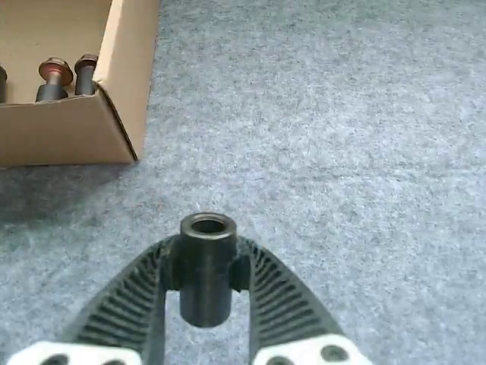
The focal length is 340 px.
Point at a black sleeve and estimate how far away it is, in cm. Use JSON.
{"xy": [206, 262], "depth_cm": 10.9}
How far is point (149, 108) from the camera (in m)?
0.221
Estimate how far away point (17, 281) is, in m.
0.167
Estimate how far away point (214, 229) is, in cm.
11.9
